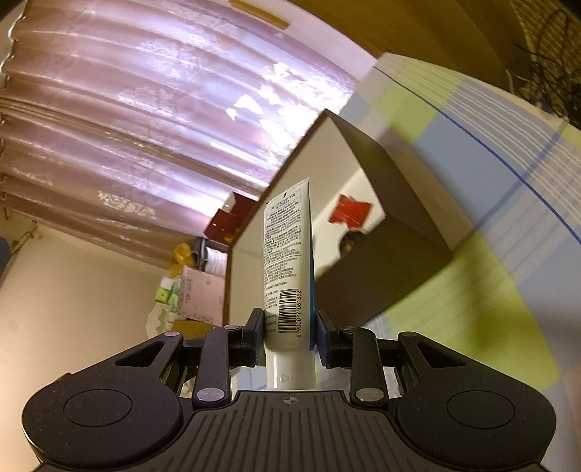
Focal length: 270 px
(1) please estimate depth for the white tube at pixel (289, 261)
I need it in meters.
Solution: approx. 0.131m
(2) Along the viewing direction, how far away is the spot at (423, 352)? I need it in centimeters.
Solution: approx. 7.8cm
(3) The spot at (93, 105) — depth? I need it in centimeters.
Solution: approx. 104.0cm
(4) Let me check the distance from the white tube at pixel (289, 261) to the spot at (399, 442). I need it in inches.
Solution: approx. 3.9in
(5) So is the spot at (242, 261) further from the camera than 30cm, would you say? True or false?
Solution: true
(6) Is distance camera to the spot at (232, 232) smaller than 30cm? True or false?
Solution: false
